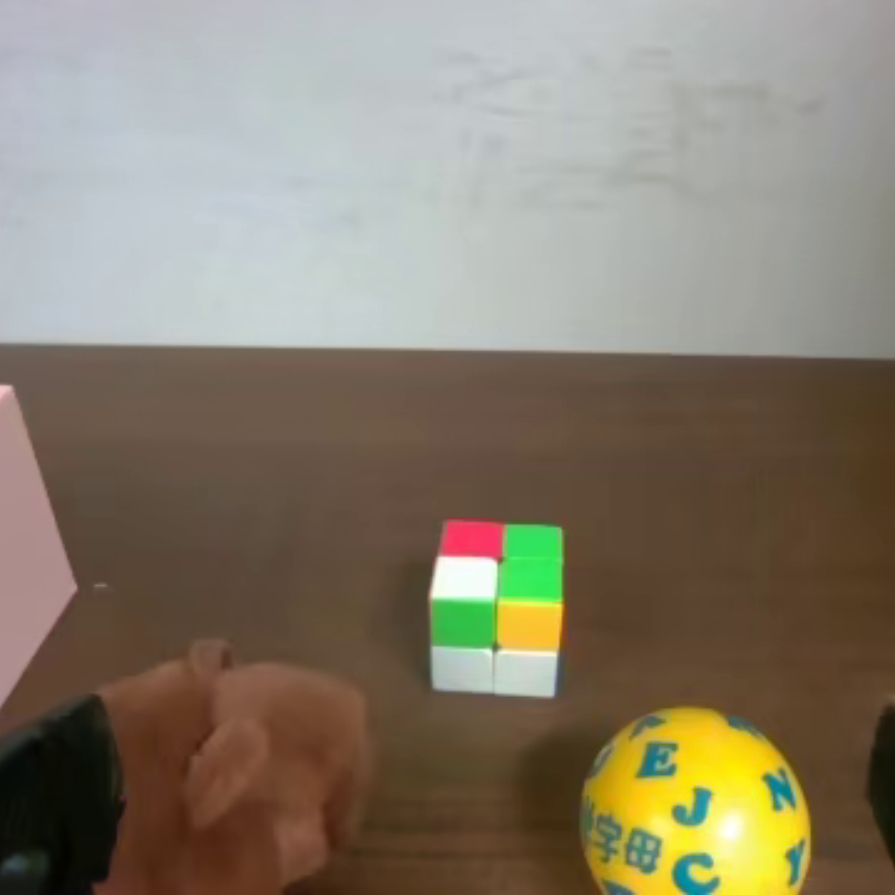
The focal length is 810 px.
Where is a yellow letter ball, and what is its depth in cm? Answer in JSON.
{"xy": [692, 809], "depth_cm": 21.0}
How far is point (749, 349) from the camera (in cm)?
61.6
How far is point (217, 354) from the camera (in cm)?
59.8
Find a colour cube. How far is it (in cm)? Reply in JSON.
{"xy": [498, 563], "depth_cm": 31.1}
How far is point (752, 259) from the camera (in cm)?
57.8
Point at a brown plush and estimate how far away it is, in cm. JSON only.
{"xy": [244, 737], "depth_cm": 21.7}
